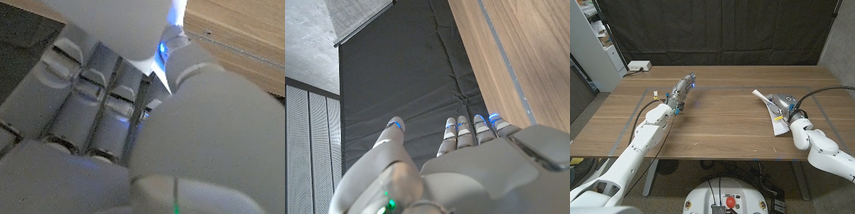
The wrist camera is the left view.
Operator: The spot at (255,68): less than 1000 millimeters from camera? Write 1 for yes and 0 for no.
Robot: 1
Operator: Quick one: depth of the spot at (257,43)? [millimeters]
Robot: 334 millimeters
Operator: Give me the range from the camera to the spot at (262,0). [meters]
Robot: 0.214 meters
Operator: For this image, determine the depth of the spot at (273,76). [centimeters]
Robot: 50.0 centimeters
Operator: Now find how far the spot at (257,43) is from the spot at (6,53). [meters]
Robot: 0.584 meters
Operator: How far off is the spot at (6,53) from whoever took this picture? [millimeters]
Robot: 633 millimeters
